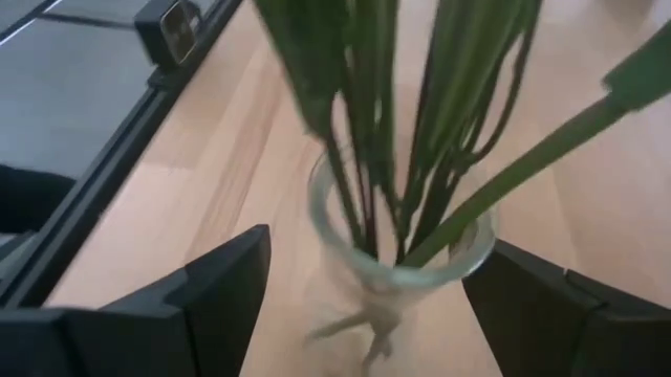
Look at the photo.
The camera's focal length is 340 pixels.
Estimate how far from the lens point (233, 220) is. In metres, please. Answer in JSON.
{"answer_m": 0.236}
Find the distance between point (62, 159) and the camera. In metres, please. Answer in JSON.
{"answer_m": 1.291}
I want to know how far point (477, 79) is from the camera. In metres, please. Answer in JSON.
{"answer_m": 0.061}
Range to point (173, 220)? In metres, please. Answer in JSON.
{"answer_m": 0.234}
